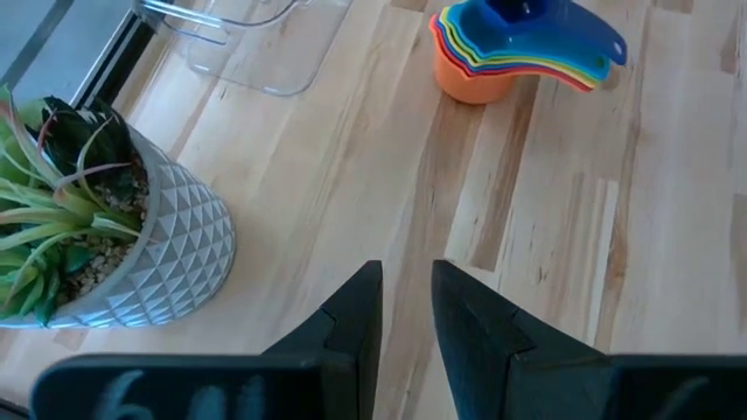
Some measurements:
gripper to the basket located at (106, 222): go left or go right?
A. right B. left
B.
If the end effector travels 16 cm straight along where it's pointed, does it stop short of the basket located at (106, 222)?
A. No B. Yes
A.
